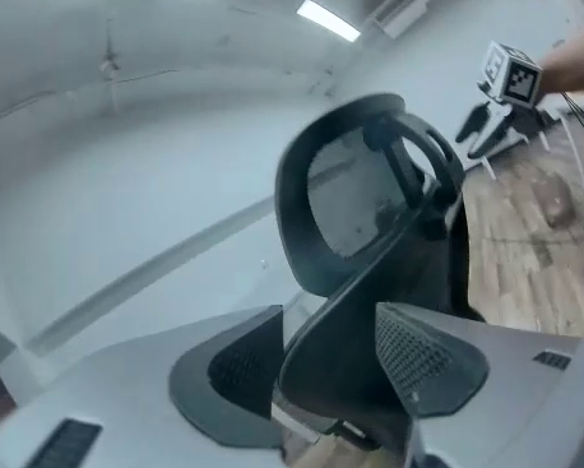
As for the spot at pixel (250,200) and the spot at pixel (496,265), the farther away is the spot at pixel (250,200).
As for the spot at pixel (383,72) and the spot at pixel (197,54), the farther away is the spot at pixel (383,72).
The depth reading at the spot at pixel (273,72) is 2.2m.
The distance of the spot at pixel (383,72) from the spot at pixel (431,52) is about 0.9m.
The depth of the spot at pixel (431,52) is 1.8m.
